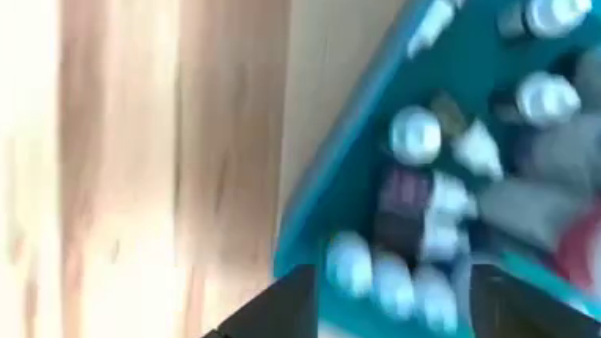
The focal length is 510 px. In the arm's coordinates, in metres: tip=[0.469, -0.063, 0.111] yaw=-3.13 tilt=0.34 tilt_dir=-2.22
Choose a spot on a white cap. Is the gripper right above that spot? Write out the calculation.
White cap: at (414, 131)
Spot straight below the gripper: (325, 217)
Gap right in the picture ≈ 0.025 m
Gap up in the picture ≈ 0.035 m
Picture right, in the arm's axes = (cos(yaw), sin(yaw)) = (cos(-3.13), sin(-3.13)) = (-1.000, -0.012)
Picture up, in the arm's axes = (-sin(yaw), cos(yaw)) = (0.012, -1.000)
Move = gap right × picture right + gap up × picture up = 0.025 × (-1.000, -0.012) + 0.035 × (0.012, -1.000) = (-0.025, -0.035) m
Goal = tip + move = (0.469, -0.063) + (-0.025, -0.035) = (0.444, -0.098) m
Length of the move = √((-0.025)² + (-0.035)²) = 0.043 m
Lined up (within 0.02 m)? 0.043 ≥ 0.02, so no
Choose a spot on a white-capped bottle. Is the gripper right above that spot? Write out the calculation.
White-capped bottle: at (548, 14)
Spot straight below the gripper: (325, 217)
Gap right in the picture ≈ 0.077 m
Gap up in the picture ≈ 0.077 m
Picture right, in the arm's axes = (cos(yaw), sin(yaw)) = (cos(-3.13), sin(-3.13)) = (-1.000, -0.012)
Picture up, in the arm's axes = (-sin(yaw), cos(yaw)) = (0.012, -1.000)
Move = gap right × picture right + gap up × picture up = 0.077 × (-1.000, -0.012) + 0.077 × (0.012, -1.000) = (-0.076, -0.078) m
Goal = tip + move = (0.469, -0.063) + (-0.076, -0.078) = (0.393, -0.141) m
Length of the move = √((-0.076)² + (-0.078)²) = 0.109 m
Lined up (within 0.02 m)? 0.109 ≥ 0.02, so no
